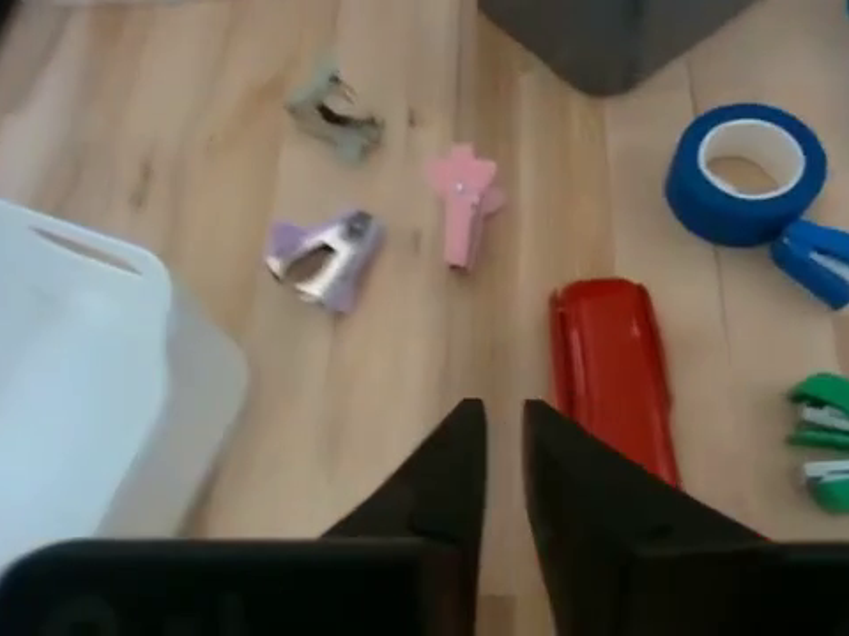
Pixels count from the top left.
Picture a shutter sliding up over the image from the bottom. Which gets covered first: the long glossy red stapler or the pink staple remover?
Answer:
The long glossy red stapler
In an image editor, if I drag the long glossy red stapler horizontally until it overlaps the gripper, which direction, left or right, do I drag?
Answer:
Left
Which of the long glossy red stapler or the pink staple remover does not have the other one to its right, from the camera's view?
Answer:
The long glossy red stapler
